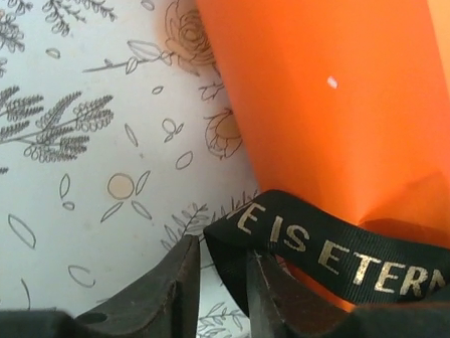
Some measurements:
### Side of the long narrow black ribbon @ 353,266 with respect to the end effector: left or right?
Right

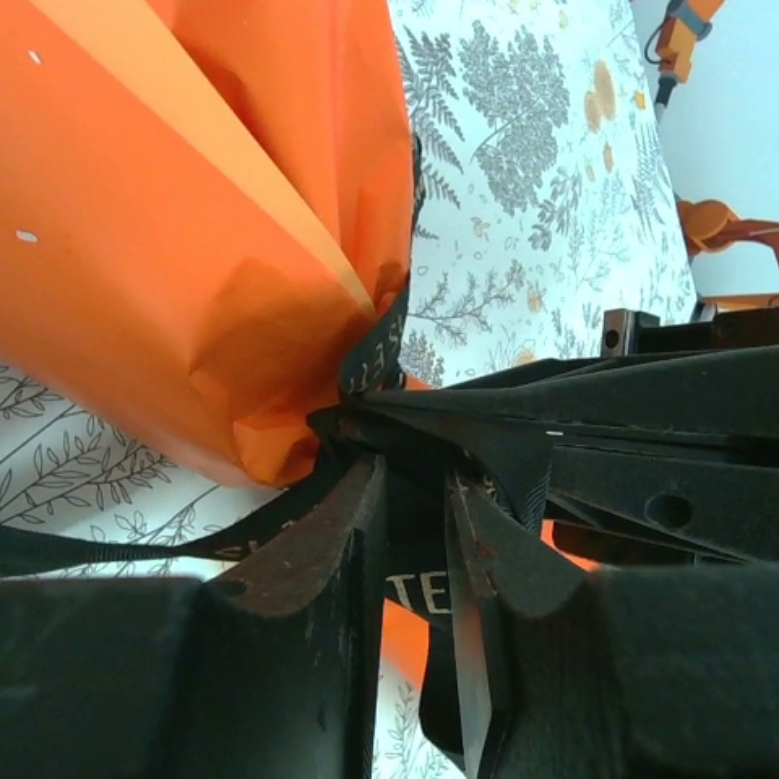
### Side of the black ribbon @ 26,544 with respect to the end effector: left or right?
Left

